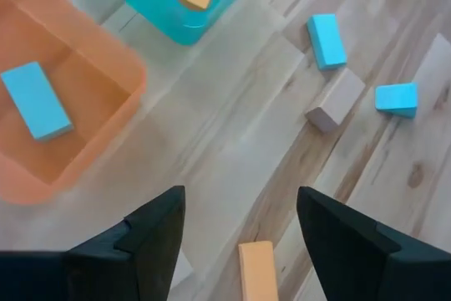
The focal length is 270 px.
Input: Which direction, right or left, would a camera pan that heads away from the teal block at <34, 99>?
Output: right
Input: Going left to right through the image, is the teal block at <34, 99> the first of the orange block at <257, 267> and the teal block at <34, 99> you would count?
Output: yes
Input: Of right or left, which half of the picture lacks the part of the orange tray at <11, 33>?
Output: right
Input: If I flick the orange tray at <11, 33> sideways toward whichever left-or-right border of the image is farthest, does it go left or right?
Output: right
